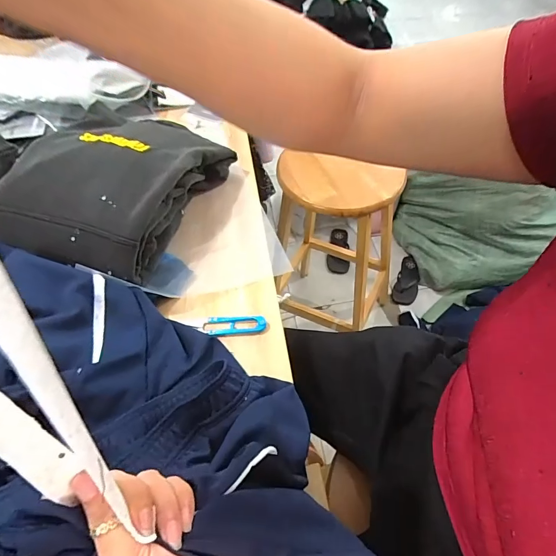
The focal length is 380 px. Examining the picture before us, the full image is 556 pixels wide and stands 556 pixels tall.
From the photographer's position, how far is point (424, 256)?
57.42 inches

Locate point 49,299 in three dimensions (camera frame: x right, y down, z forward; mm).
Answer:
(-263, 26, 455)

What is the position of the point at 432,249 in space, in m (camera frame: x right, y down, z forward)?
(0.604, -0.109, 1.433)

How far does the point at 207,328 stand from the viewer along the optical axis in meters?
0.513

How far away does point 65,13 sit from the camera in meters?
0.178

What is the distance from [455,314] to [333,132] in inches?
48.59

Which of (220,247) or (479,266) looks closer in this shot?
(220,247)

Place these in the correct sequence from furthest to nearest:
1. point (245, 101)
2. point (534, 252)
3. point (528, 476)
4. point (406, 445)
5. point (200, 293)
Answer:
point (534, 252)
point (200, 293)
point (406, 445)
point (245, 101)
point (528, 476)

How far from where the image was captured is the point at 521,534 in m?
0.172

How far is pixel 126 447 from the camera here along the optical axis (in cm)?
35.9

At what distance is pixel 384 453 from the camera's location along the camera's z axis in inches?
15.70

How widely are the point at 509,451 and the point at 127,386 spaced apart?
362 mm

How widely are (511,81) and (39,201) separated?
1.843 ft

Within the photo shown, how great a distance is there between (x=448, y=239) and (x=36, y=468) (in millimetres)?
1444

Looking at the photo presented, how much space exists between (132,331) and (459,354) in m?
0.400

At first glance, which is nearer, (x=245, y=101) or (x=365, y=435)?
(x=245, y=101)

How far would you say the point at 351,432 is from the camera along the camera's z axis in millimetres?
509

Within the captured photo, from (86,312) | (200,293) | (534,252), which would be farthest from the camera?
(534,252)

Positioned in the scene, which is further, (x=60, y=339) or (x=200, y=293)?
(x=200, y=293)

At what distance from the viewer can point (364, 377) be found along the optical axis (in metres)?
0.515

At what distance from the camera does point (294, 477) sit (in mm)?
331

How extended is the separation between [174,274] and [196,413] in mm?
229

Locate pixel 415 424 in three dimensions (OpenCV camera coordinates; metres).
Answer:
(0.152, 0.162, 0.401)
